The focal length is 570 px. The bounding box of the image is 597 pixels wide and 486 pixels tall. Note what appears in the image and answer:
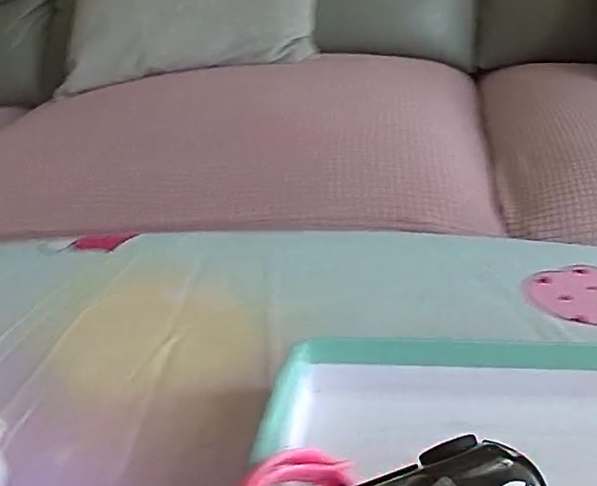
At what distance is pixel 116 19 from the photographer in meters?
0.798

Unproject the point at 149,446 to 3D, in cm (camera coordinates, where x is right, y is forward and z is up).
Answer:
(-7.0, 24.4, -9.0)

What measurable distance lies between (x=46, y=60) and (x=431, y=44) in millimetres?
724

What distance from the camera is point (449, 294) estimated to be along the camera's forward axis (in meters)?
0.308

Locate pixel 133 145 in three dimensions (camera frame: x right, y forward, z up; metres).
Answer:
(-0.173, 0.583, 0.108)

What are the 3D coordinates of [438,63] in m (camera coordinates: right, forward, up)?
(0.210, 0.858, 0.292)

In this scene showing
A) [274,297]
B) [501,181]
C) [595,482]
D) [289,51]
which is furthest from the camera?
[289,51]

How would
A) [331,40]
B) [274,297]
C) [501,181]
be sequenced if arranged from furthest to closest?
[331,40]
[501,181]
[274,297]

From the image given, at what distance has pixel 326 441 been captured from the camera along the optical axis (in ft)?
0.756

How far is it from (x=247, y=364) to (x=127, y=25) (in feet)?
2.265

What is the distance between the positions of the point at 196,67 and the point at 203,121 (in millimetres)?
224

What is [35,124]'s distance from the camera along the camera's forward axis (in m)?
0.740

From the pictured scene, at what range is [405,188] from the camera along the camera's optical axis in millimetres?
457

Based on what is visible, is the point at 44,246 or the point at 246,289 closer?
the point at 246,289

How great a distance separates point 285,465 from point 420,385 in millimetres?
82

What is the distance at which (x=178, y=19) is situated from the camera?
78.3 cm

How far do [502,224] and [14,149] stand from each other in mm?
591

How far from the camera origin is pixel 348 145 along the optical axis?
1.707 ft

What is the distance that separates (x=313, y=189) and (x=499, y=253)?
0.170 meters

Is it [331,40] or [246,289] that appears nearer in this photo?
[246,289]

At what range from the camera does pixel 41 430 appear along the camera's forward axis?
0.259 m

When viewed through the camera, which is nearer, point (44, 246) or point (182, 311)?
point (182, 311)

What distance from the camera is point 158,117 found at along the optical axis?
2.109ft
